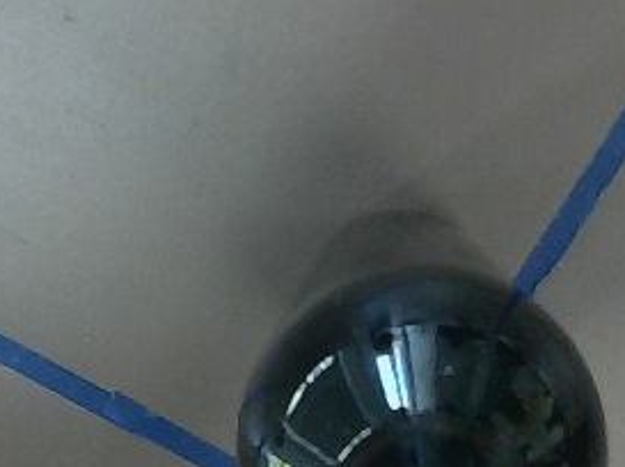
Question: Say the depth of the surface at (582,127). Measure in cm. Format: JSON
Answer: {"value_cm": 34.3}

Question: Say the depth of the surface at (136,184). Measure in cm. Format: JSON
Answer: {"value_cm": 35.7}

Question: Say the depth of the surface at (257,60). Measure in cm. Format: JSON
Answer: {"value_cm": 34.5}

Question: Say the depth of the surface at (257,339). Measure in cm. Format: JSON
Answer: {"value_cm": 36.6}

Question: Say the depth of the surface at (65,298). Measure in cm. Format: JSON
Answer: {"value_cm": 36.7}

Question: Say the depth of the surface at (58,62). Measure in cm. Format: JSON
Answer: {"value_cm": 34.9}

